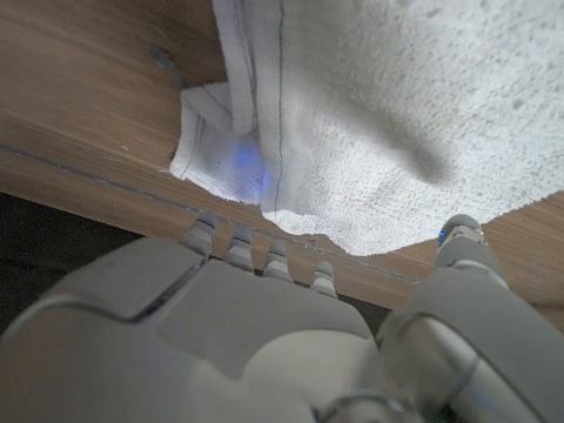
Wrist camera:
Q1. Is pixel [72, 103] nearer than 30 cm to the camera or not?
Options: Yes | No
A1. Yes

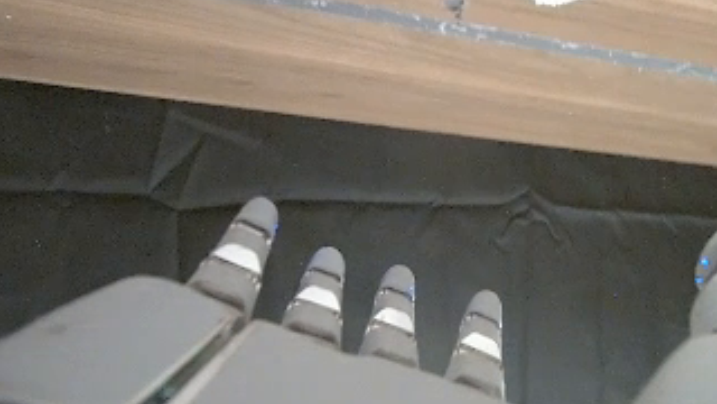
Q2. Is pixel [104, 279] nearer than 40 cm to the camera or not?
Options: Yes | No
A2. No

